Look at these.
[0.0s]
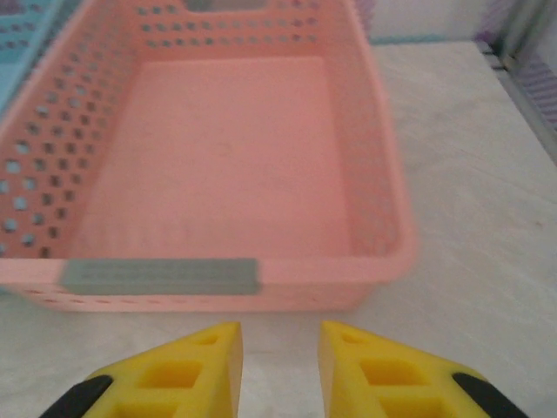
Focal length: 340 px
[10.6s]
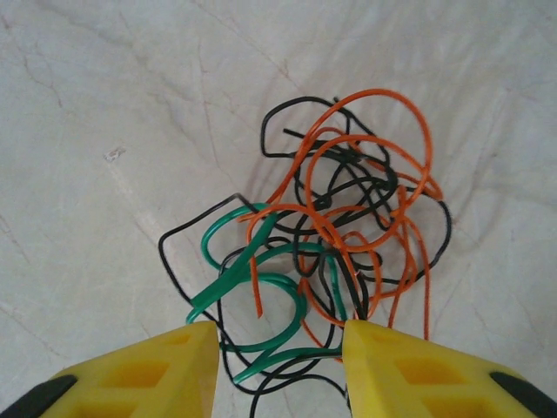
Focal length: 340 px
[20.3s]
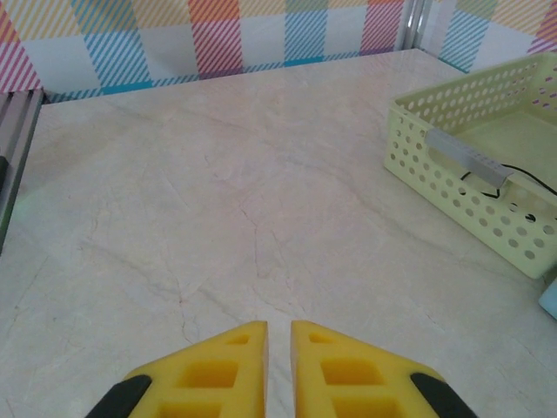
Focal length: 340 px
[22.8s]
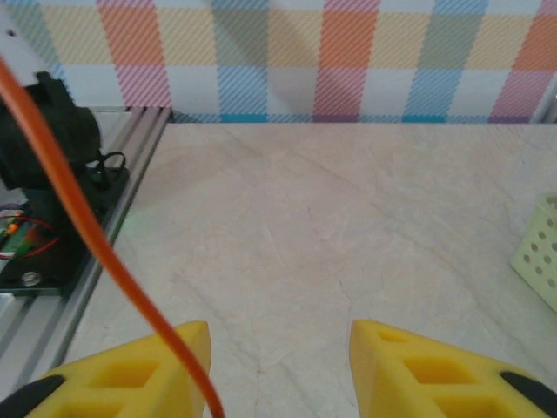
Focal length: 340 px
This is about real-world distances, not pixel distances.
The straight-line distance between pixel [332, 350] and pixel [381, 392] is 21 cm.
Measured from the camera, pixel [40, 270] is 31 cm away.
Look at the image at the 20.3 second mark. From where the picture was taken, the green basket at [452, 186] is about 32 cm away.
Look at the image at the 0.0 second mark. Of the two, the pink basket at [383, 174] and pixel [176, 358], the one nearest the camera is pixel [176, 358].
